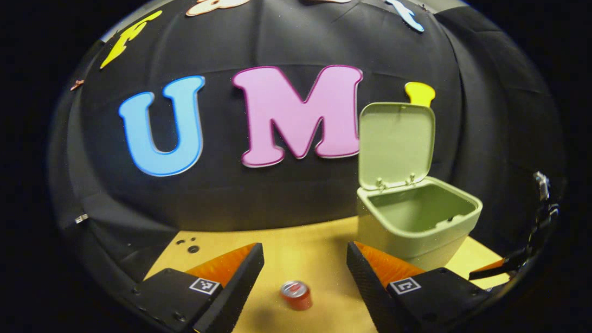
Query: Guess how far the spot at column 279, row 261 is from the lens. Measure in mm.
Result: 470 millimetres from the camera.
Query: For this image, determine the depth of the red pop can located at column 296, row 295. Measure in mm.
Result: I'd say 245 millimetres.
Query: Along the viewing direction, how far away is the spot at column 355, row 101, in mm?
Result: Maybe 435 millimetres.
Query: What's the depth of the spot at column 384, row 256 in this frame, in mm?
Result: Looks like 107 millimetres.
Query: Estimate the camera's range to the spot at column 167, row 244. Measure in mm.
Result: Its depth is about 545 millimetres.
